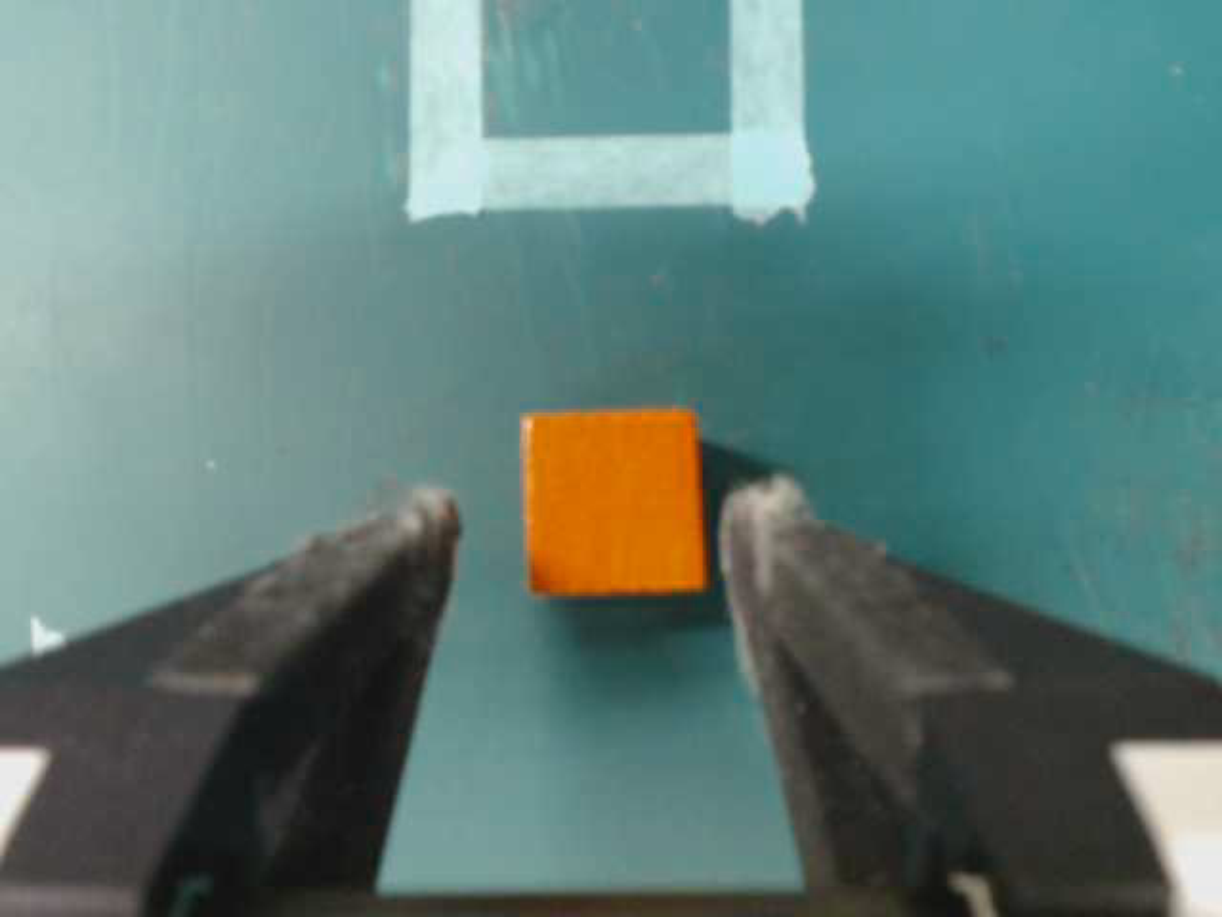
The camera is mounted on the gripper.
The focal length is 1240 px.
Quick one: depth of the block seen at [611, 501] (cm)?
17 cm

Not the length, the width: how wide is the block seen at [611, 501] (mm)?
24 mm

